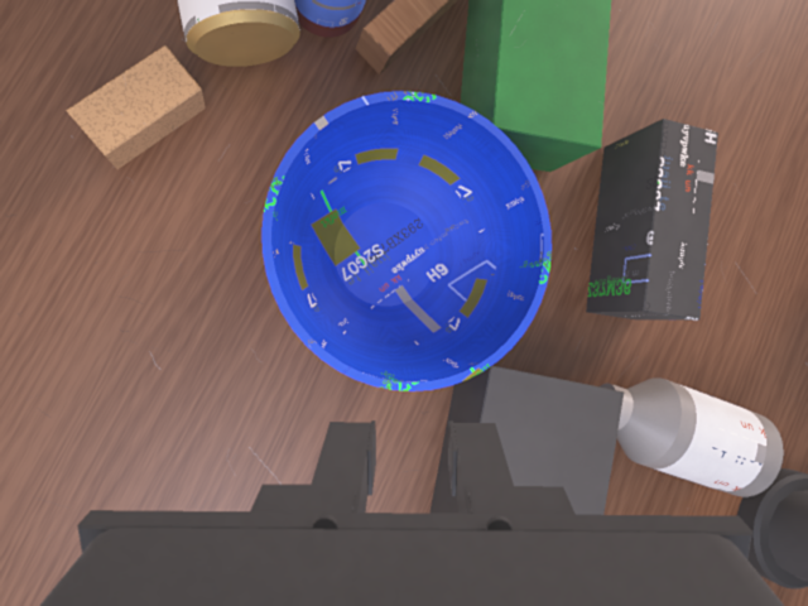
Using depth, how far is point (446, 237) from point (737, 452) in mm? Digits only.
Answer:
244
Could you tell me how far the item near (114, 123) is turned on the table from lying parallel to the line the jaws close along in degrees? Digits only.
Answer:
40
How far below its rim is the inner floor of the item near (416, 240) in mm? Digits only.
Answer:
73
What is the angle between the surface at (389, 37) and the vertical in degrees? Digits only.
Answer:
90
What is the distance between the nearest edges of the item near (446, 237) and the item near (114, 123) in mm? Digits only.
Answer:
71
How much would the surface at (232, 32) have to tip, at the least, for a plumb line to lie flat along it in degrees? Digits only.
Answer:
0
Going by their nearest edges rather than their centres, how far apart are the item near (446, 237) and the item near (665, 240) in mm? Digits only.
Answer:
75
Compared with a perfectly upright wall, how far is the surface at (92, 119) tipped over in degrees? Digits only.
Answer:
90
